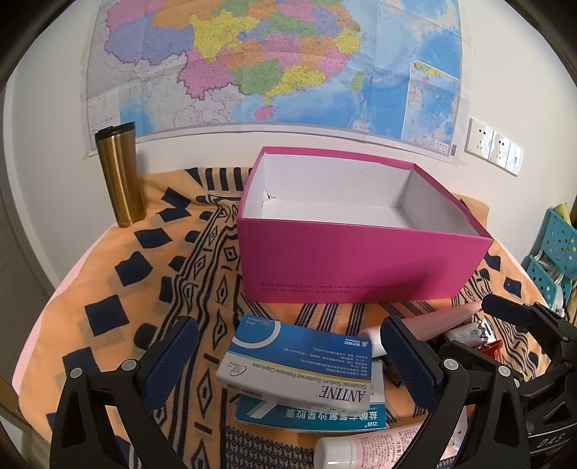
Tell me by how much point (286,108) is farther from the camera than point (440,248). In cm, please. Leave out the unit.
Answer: 16.0
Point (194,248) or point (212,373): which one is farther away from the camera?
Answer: point (194,248)
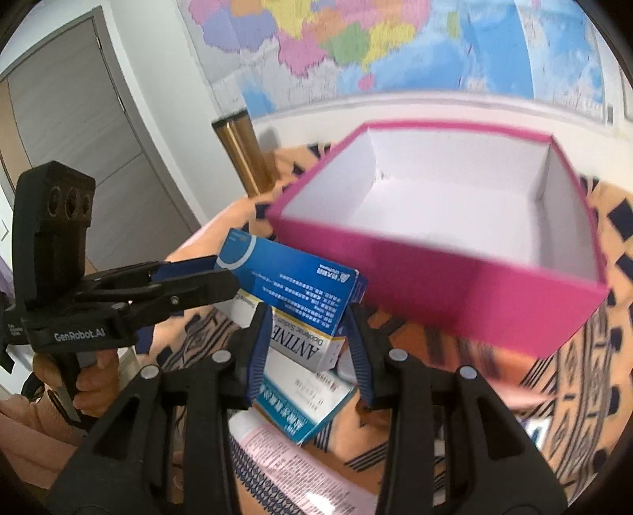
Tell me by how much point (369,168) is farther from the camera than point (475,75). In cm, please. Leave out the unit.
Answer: 16.1
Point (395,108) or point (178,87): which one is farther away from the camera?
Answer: point (178,87)
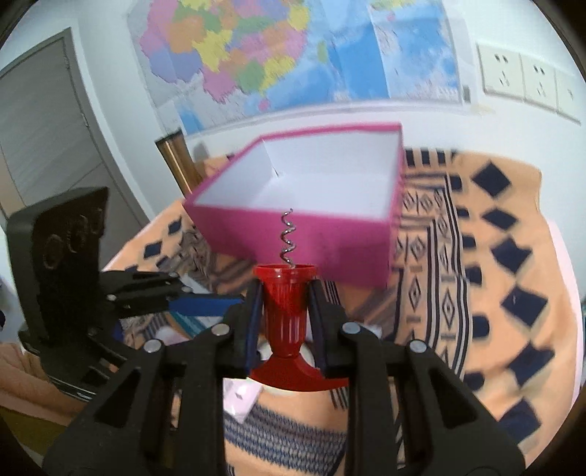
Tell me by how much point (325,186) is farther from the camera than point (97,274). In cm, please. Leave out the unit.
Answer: 29.4
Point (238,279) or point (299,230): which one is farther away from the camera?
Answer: point (238,279)
